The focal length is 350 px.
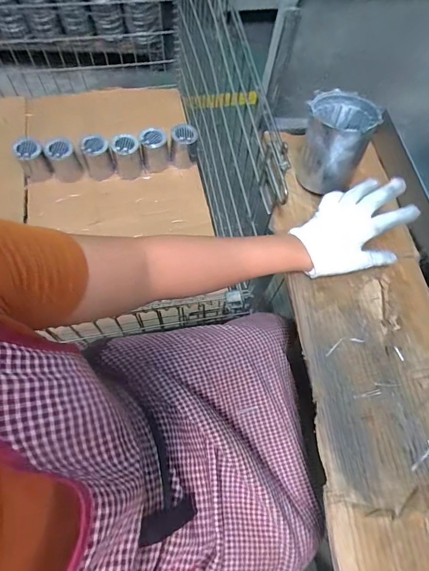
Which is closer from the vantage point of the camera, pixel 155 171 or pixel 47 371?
pixel 47 371

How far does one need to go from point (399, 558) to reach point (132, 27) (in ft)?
6.01

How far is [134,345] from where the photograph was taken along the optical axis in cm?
55.6

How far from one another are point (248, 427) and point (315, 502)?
0.584 ft

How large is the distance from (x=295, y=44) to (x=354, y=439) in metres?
0.54

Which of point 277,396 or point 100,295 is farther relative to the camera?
point 277,396

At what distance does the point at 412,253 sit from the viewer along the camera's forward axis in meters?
0.53

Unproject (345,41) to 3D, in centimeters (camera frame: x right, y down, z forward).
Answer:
(19.5, -36.3, 52.6)

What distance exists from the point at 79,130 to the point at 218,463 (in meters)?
1.26

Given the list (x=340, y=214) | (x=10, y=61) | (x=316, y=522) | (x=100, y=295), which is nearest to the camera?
(x=100, y=295)

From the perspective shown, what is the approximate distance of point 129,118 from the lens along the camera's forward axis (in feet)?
4.25

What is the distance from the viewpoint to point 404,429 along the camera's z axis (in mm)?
425

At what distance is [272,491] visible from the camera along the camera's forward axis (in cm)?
52.8

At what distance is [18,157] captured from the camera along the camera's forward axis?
1.05 m

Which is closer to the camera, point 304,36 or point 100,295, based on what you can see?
point 100,295

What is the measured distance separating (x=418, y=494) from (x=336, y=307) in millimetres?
231

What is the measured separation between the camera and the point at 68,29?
154.5 cm

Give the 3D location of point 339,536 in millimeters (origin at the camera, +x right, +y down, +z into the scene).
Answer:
(134, 269, 379)

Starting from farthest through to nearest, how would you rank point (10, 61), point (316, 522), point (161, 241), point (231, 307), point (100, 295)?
1. point (10, 61)
2. point (231, 307)
3. point (316, 522)
4. point (161, 241)
5. point (100, 295)

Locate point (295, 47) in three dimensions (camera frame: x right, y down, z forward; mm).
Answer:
(118, -348, 517)

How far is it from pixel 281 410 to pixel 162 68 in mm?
1437

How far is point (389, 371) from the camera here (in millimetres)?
456

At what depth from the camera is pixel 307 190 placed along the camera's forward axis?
0.56 metres
